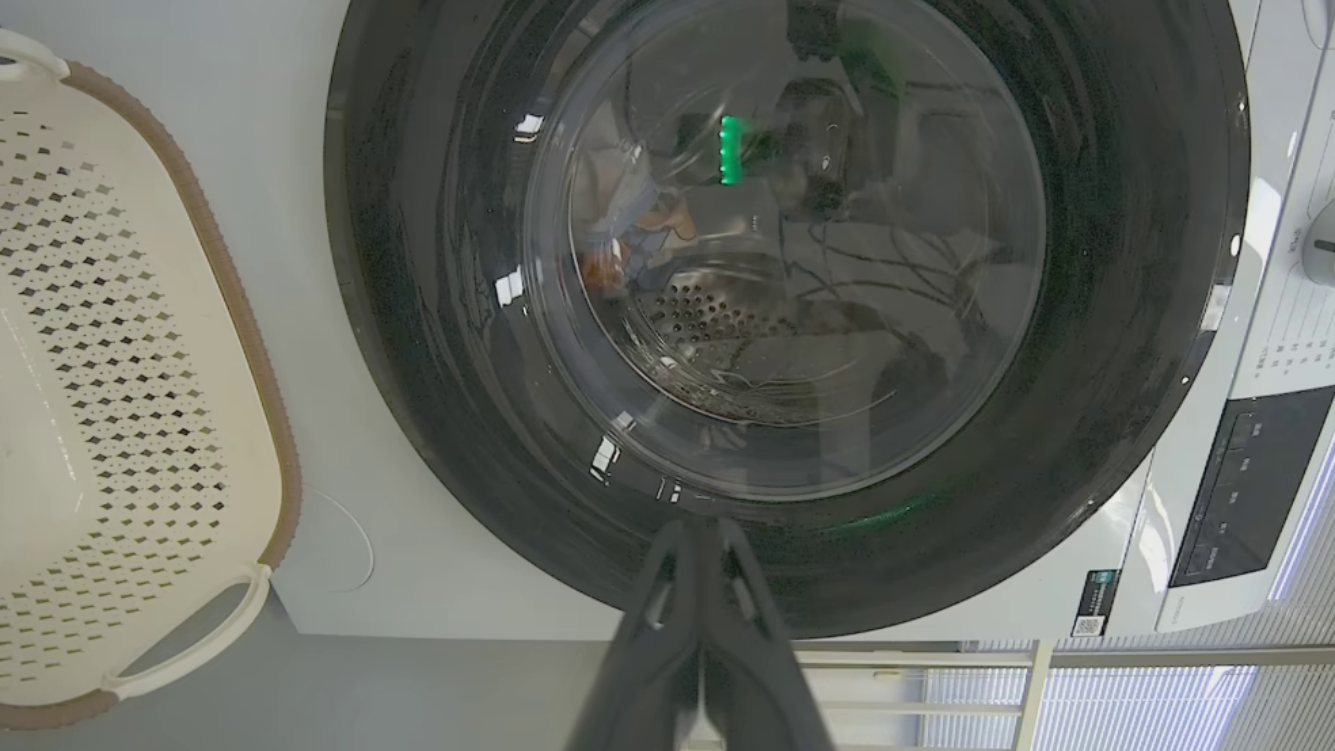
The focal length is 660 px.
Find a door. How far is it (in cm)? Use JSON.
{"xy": [421, 358], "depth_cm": 36.1}
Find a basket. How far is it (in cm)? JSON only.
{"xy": [124, 397], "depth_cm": 39.4}
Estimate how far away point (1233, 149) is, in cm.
27.6
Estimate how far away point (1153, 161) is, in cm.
29.0
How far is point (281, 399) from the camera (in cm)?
41.0
